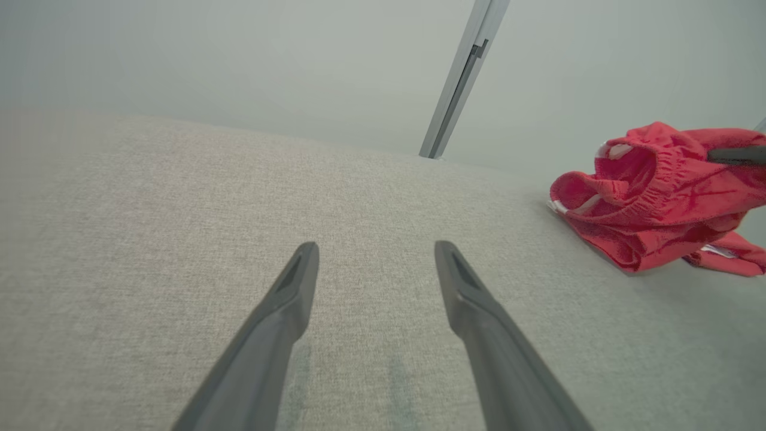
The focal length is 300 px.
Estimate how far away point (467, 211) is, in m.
0.283
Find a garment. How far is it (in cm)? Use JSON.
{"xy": [653, 197], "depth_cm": 24.5}
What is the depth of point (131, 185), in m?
0.204
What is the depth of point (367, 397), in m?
0.134
